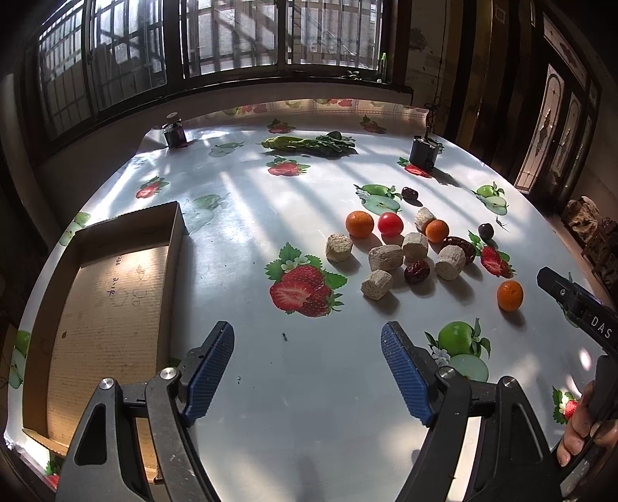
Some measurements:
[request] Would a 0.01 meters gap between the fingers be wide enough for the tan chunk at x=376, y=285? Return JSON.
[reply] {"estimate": false}
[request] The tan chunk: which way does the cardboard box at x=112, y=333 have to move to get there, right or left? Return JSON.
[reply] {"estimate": "right"}
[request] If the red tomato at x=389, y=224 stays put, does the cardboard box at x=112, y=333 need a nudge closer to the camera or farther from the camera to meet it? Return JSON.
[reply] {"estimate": "farther"}
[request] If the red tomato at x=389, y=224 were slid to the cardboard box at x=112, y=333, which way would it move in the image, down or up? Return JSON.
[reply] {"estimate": "down"}
